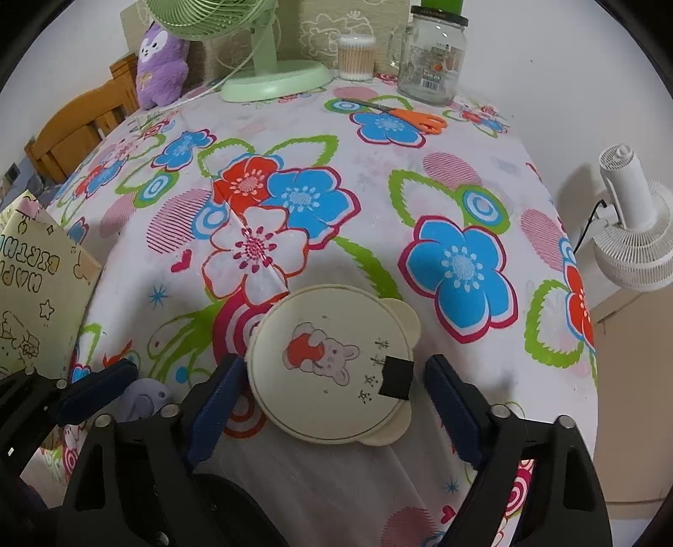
**Which one is less deep in the scene, point (242, 369) or point (497, 426)?**
Point (497, 426)

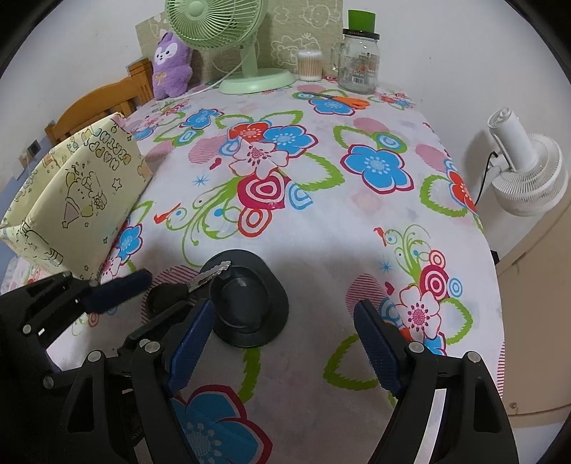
**Which one is less deep in the scene, point (193, 213) or point (226, 112)?**
Point (193, 213)

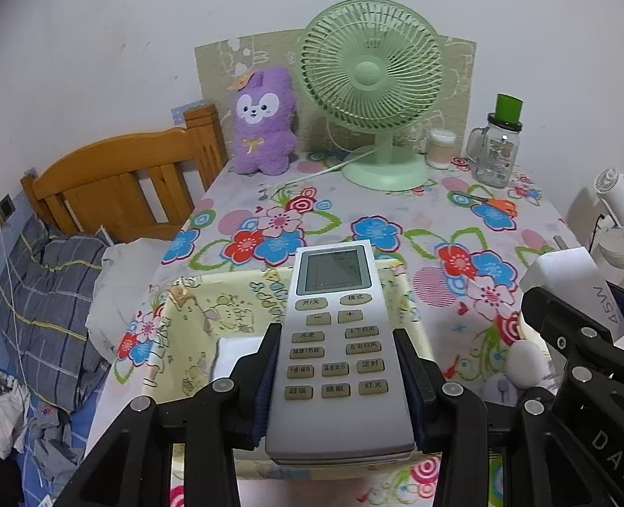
**Which one is less deep in the scene, point (567, 139) or point (337, 399)?**
Point (337, 399)

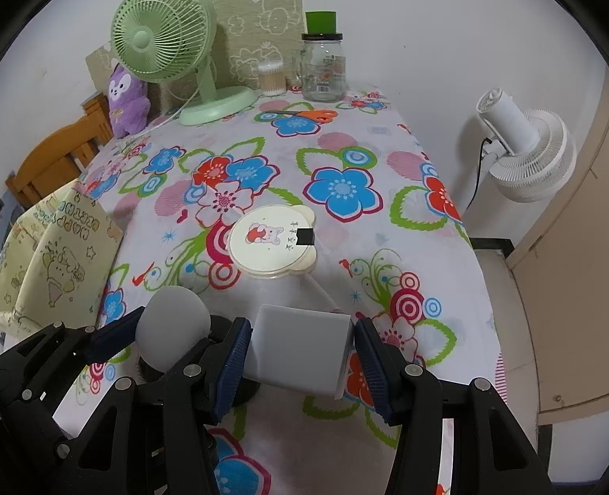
**Which one is less deep in the scene, point (252, 456) or point (194, 134)?**
Point (252, 456)

